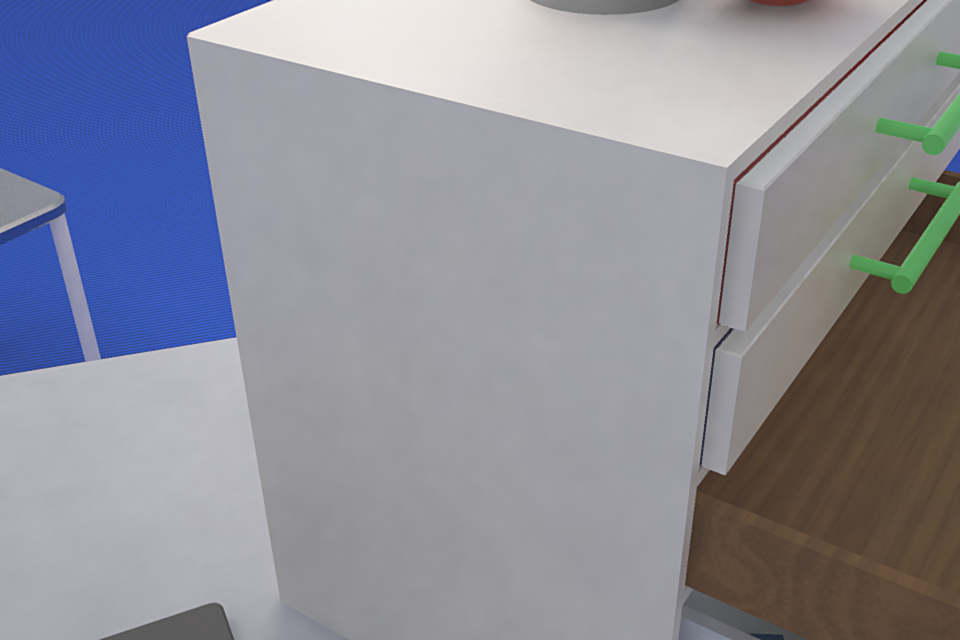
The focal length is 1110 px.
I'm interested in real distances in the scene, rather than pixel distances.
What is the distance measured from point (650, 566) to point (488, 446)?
10.2 cm

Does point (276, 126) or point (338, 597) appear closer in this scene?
point (276, 126)

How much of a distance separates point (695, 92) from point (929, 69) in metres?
0.221

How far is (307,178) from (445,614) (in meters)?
0.285

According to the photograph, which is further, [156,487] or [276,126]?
[156,487]

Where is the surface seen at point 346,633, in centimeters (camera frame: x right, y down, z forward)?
(-9.1, 21.4, 75.6)

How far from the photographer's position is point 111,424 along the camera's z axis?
96.0cm

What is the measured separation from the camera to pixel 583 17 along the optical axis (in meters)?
0.577

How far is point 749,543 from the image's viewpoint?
0.529m

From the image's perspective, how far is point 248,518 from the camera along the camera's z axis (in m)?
0.859

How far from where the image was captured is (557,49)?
21.14 inches

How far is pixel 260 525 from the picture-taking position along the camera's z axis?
2.795 feet

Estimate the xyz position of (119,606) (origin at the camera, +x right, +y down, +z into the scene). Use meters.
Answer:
(-0.256, 0.204, 0.786)

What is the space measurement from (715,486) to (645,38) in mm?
251

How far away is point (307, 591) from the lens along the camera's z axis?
2.489 feet

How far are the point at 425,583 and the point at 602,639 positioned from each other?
12.3 cm

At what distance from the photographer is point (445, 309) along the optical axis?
1.799 feet

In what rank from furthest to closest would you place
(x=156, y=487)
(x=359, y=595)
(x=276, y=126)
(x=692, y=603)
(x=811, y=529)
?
(x=156, y=487), (x=359, y=595), (x=692, y=603), (x=811, y=529), (x=276, y=126)

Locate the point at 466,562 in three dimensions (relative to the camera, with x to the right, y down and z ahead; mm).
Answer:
(-8, 140, 639)

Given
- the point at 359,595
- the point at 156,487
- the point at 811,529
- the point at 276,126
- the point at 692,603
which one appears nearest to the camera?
the point at 276,126

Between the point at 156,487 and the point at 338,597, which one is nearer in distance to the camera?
the point at 338,597

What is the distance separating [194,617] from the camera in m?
0.760

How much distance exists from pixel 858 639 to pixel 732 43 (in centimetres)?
29.1
